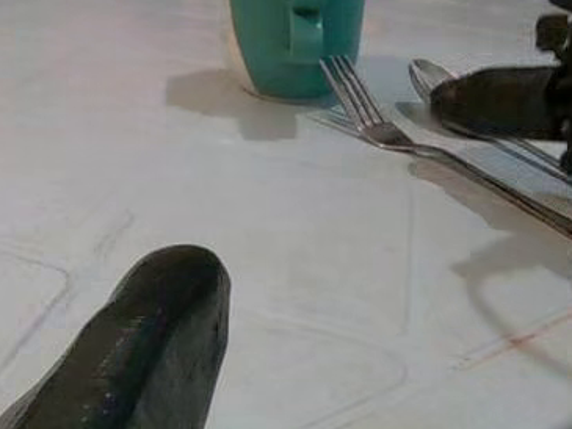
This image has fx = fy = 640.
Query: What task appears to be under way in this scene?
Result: Handling tableware with a gripper
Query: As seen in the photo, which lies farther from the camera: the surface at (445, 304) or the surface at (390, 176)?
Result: the surface at (390, 176)
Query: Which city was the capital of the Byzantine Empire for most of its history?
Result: Constantinople was the capital of the Byzantine Empire for most of its history.
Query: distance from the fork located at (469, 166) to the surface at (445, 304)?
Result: approximately 11.6 cm
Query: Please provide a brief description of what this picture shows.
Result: Two dark gripper fingers are seen above a white surface on which a teal mug, a metal fork and a spoon are placed.
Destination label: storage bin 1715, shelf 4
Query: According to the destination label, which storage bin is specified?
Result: Storage bin 1715
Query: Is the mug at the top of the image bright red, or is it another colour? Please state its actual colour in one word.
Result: Teal
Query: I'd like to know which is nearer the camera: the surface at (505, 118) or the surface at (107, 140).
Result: the surface at (505, 118)
